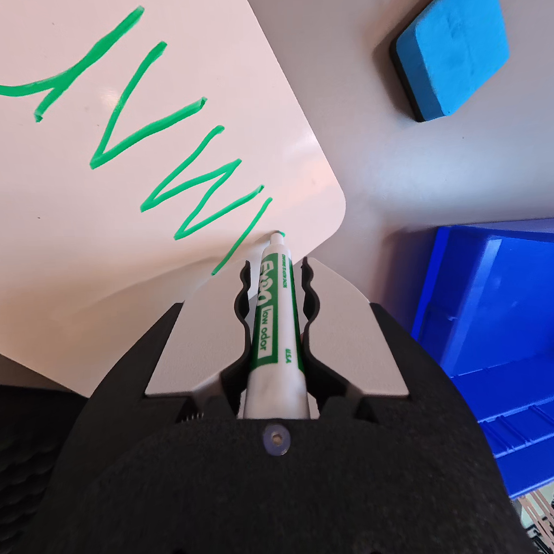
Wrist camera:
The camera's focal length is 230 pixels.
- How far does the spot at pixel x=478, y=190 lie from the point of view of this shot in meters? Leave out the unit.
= 0.188
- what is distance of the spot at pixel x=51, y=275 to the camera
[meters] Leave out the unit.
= 0.132
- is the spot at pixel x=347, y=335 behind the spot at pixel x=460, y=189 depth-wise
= no
